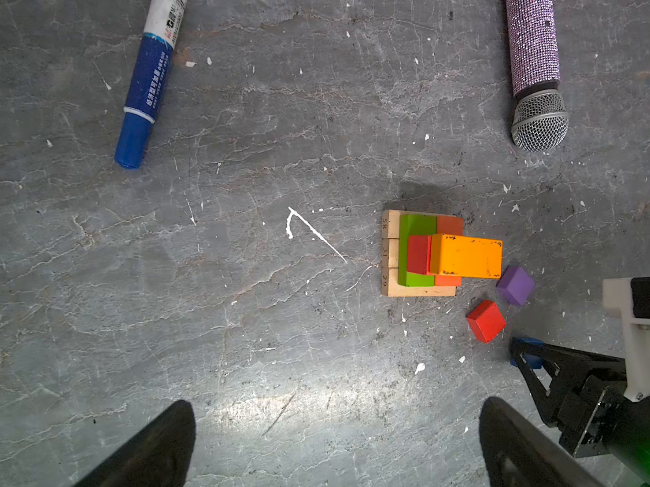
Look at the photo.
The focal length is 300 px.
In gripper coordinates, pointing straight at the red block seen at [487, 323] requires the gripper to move down.
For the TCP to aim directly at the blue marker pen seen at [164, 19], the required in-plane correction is 0.119m to the left and 0.130m up.
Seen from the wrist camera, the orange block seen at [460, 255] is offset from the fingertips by 0.094m to the right.
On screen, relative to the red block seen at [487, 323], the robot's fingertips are lower.
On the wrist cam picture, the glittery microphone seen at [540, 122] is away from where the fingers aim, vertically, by 0.062m up.
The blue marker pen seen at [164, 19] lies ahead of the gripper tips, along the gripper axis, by 0.191m.
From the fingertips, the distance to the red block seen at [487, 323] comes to 0.263m.
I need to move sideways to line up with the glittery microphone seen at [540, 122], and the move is 0.202m to the right.
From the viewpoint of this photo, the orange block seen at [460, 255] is 0.223m away.
